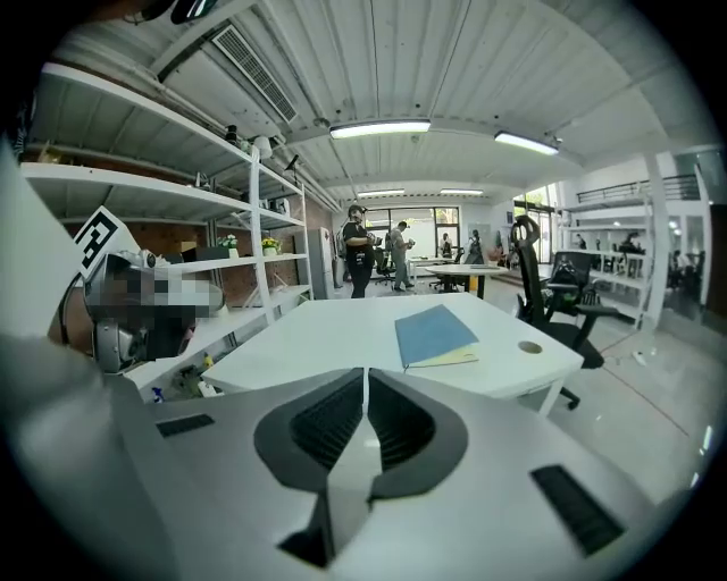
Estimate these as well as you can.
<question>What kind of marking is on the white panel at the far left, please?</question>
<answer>It has a black-and-white square marker with a blocky pattern.</answer>
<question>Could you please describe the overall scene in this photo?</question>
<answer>This is a bright indoor workspace with white tables, black office chairs and white shelving, seen through a wide-angle lens with a gripper in the foreground. A few people are standing in the background, and long ceiling lights and large windows brighten the room.</answer>
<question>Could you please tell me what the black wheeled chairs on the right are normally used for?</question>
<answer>They are normally used for sitting on, usually while working at a desk or table.</answer>
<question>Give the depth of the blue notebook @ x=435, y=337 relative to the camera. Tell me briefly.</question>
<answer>The depth is 1 ft.</answer>
